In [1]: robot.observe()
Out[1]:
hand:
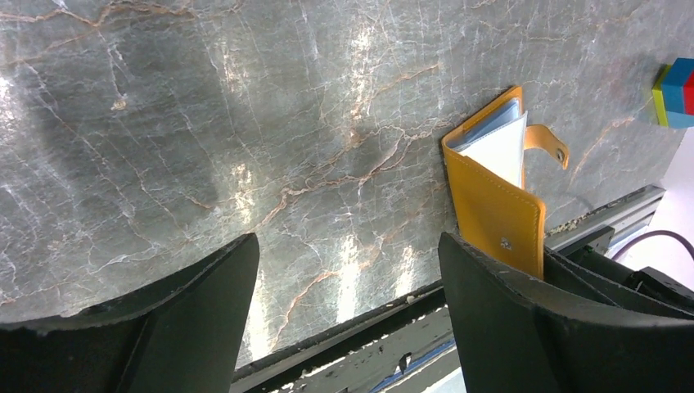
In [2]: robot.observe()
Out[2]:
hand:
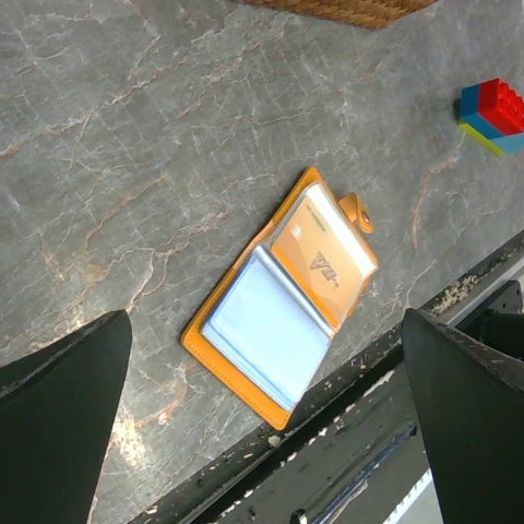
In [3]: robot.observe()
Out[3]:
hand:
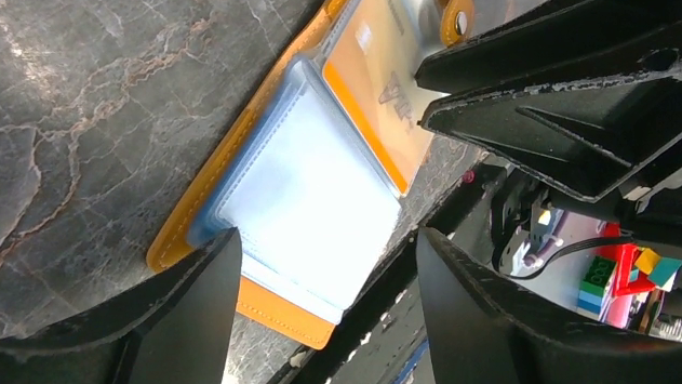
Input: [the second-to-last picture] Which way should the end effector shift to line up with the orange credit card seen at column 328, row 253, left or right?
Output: Horizontally, the orange credit card seen at column 328, row 253 is offset from the gripper to the right.
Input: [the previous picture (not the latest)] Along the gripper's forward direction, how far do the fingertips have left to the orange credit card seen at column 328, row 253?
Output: Counting only the direction the gripper points, the orange credit card seen at column 328, row 253 is ahead of the jaw tips by 14.3 centimetres.
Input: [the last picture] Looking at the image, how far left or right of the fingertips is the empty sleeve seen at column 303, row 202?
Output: Compared with the fingertips, the empty sleeve seen at column 303, row 202 sits off to the side by 0.9 centimetres left.
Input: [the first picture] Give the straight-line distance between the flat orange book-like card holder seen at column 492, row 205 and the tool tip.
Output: The gap from the gripper tips to the flat orange book-like card holder seen at column 492, row 205 is around 10.9 centimetres.
